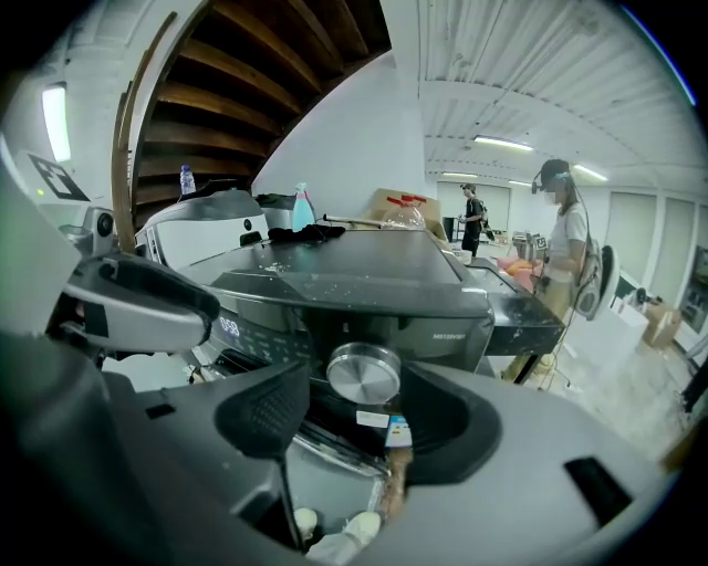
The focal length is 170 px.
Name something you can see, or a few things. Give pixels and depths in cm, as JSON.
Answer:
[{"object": "silver dial", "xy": [362, 374], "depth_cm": 12.1}]

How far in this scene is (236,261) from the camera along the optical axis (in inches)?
11.81

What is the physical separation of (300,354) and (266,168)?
2.034m

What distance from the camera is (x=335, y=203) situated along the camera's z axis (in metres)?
1.528

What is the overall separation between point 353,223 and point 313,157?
104.8 cm

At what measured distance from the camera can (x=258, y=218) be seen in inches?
29.27

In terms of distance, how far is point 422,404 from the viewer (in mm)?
80

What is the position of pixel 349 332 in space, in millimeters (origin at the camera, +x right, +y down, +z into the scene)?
(-3, 43, 132)

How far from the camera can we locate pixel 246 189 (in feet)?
5.374

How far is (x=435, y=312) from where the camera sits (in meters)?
0.114

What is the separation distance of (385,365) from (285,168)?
75.73 inches

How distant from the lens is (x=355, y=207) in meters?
1.508

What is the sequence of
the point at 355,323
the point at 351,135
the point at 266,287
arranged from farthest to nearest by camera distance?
1. the point at 351,135
2. the point at 266,287
3. the point at 355,323

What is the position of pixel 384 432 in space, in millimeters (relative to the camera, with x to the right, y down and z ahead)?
(42, 204, 174)

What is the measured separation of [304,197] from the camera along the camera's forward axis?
1.760 feet

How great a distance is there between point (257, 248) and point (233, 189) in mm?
436

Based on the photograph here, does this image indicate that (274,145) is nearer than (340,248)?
No

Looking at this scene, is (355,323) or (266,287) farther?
(266,287)
